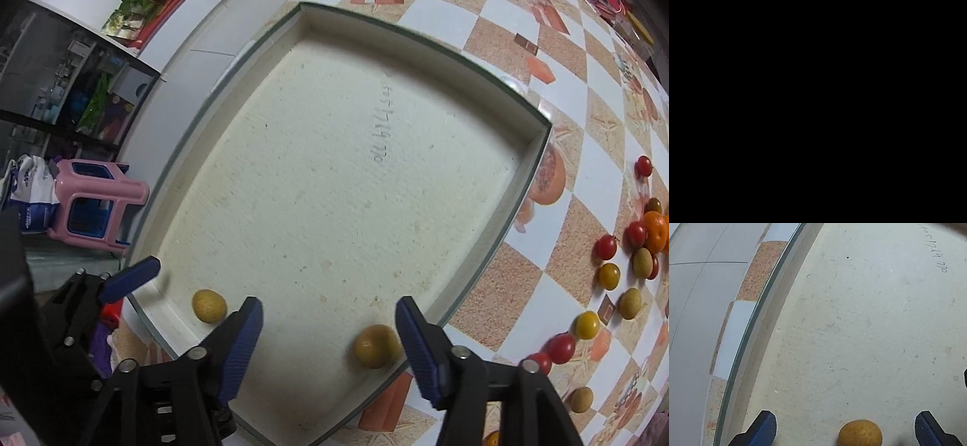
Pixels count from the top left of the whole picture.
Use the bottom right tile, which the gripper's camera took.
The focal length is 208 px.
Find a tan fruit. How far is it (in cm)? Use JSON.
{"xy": [860, 441], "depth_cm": 11.2}
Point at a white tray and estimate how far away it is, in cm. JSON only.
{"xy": [789, 269], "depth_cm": 14.2}
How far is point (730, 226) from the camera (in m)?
0.847
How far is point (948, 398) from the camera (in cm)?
14.0
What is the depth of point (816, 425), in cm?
13.5
